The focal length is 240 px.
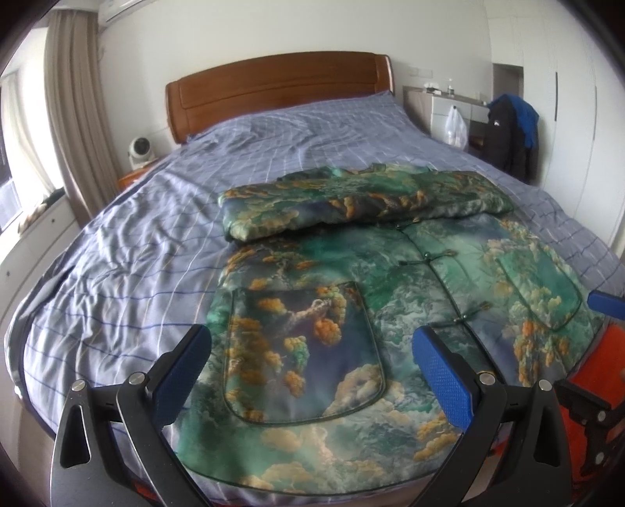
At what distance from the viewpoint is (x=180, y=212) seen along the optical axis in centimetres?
52.4

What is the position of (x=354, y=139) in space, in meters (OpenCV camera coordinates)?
(0.205, -0.545, 1.006)

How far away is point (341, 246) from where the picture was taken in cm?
33.3

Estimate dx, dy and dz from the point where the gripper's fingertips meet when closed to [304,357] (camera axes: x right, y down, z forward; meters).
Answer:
(-0.005, 0.056, 0.077)

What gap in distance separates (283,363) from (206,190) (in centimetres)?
56.2

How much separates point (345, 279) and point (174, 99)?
2099 millimetres

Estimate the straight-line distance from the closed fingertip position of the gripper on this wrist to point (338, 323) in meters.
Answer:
0.11

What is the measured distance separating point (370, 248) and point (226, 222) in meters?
0.22

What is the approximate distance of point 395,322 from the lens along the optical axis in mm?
225

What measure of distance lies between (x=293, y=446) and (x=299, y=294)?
0.525 ft

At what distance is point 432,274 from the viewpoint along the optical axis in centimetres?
27.1

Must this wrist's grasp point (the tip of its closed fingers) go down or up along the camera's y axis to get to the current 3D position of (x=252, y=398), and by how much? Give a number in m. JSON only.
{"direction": "down", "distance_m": 0.085}

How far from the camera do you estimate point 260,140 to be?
1.17 m

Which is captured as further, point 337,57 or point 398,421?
point 337,57

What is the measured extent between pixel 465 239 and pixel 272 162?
2.219 feet

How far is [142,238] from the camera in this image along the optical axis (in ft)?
1.51

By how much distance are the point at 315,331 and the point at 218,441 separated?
0.14 meters

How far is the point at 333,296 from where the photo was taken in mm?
254

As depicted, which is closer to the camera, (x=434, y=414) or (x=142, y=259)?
(x=434, y=414)

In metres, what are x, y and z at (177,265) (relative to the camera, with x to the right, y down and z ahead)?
(-0.223, 0.013, 0.364)

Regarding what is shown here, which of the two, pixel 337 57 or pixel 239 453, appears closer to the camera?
pixel 239 453

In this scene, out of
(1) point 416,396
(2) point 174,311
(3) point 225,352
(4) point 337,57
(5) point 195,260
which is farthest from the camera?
(4) point 337,57

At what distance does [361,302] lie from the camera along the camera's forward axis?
0.822ft

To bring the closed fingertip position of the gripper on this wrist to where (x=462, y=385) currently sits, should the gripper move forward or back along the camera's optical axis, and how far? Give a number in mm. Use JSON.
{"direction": "back", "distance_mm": 67}

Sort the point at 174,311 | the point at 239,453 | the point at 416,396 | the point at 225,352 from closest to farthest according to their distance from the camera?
the point at 239,453 < the point at 416,396 < the point at 225,352 < the point at 174,311

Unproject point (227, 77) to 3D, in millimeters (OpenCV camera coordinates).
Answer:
(-648, -1412, 1418)

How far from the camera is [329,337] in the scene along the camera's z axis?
22.2 cm
